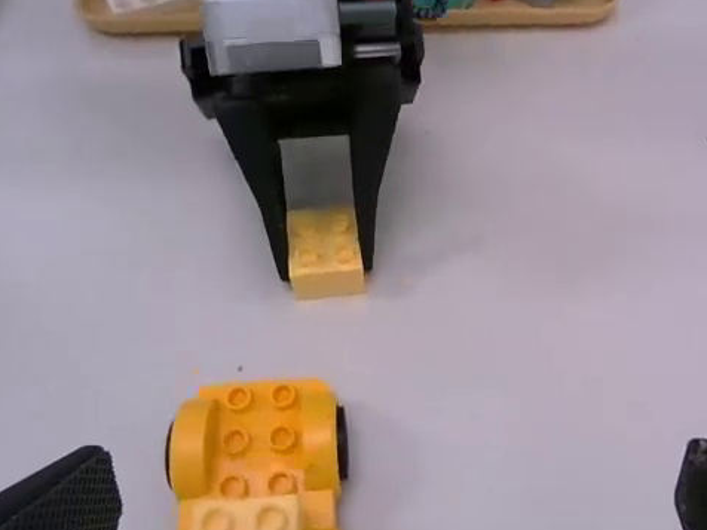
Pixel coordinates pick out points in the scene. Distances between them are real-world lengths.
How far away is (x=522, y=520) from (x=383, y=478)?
0.052 m

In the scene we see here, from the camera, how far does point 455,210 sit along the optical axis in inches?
11.61

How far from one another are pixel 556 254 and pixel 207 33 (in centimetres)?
18.4

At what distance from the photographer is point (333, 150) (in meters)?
0.324

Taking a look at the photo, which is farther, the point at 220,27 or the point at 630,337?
the point at 630,337

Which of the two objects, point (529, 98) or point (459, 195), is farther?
point (529, 98)

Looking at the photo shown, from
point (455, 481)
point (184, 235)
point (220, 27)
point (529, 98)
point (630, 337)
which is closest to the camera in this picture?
point (220, 27)

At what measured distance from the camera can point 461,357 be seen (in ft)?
0.803

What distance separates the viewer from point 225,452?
0.654 feet

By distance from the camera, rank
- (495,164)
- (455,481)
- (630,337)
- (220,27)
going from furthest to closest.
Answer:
1. (495,164)
2. (630,337)
3. (455,481)
4. (220,27)

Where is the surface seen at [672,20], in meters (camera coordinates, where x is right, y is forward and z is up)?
(0.229, 0.401, 0.176)

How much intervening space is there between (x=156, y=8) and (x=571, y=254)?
314 millimetres

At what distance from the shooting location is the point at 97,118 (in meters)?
0.346

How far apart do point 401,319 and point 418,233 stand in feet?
0.166

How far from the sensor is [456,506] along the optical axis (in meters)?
0.208

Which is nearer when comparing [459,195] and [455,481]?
[455,481]

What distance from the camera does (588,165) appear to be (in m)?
0.312

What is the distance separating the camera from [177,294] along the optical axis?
0.269m

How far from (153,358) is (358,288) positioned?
0.300 ft

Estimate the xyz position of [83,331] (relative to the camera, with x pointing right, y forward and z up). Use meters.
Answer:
(-0.116, 0.259, -0.029)

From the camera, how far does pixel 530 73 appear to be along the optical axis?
1.194 ft

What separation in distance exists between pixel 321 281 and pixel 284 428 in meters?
0.071

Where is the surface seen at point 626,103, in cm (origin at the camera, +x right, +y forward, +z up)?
(16.7, 34.5, 9.9)
